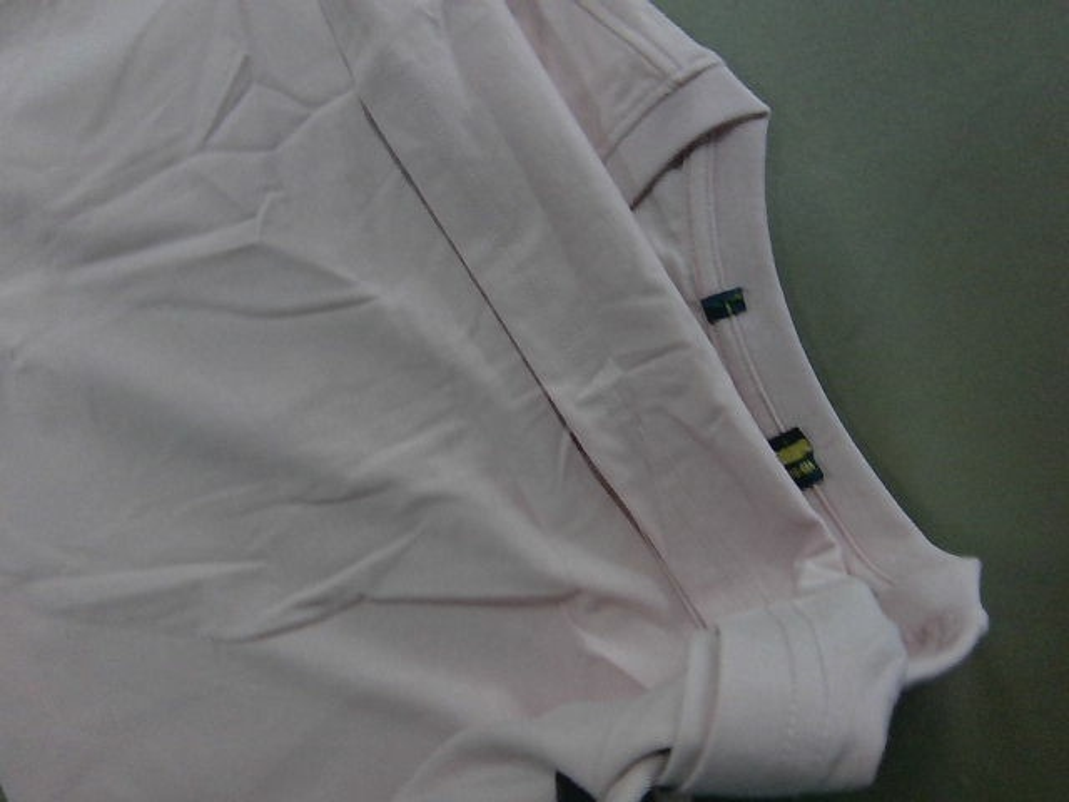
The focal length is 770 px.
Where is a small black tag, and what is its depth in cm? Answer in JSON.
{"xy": [722, 304], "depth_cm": 22.9}
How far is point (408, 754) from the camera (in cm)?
24.8
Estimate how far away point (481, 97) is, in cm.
24.5
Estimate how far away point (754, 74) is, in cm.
23.1
